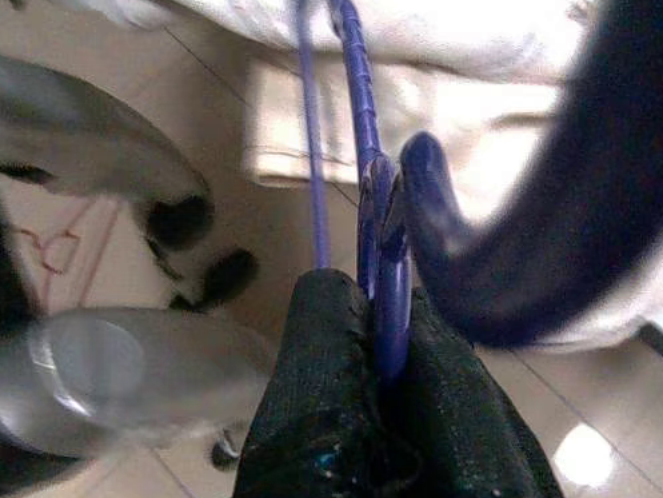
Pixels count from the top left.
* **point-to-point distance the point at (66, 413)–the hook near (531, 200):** 325 millimeters
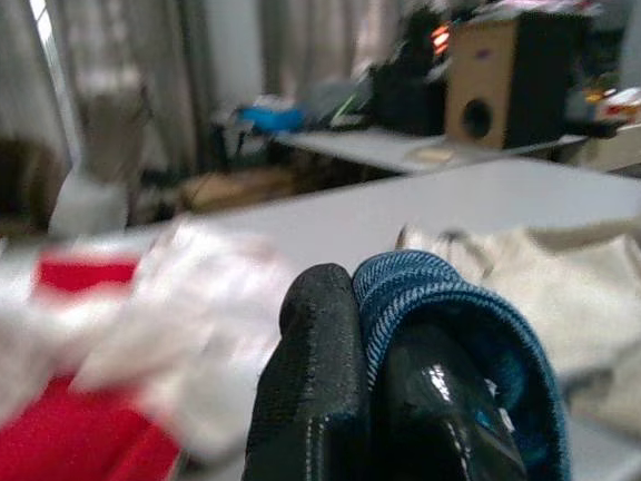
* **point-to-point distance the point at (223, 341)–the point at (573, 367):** 241 millimeters
